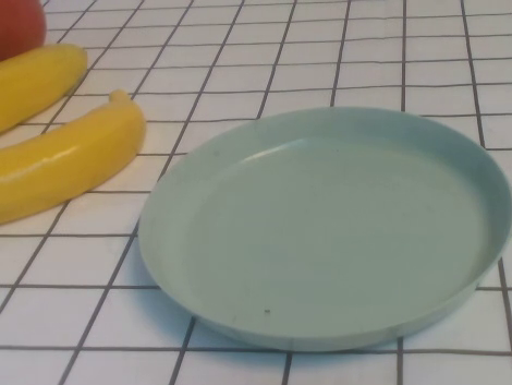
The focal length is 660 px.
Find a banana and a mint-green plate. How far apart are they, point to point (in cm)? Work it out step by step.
Banana: at (51, 168), depth ≈ 38.7 cm
Mint-green plate: at (316, 229), depth ≈ 36.8 cm
Gap across the image ≈ 15.8 cm
Depth gap = 38.7 - 36.8 = 1.9 cm
Straight-line distance = √(gap across the image² + depth gap²) = √(15.8² + 1.9²) = 15.9 cm
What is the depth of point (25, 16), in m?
0.500
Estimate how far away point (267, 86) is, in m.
0.510
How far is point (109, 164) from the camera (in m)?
0.414
